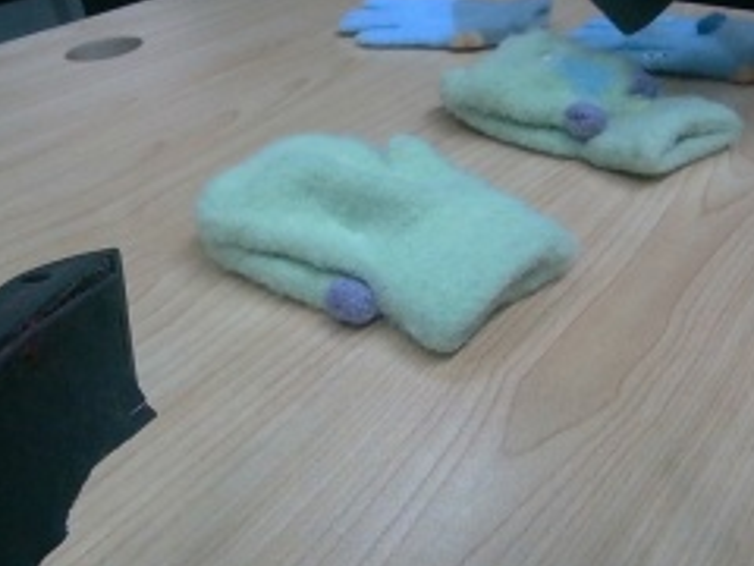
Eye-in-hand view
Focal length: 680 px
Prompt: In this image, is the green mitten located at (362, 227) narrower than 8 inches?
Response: yes

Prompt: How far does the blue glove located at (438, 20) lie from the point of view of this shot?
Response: Roughly 16.3 inches from the viewpoint.

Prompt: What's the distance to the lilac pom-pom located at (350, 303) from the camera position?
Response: It's 7.7 inches away.

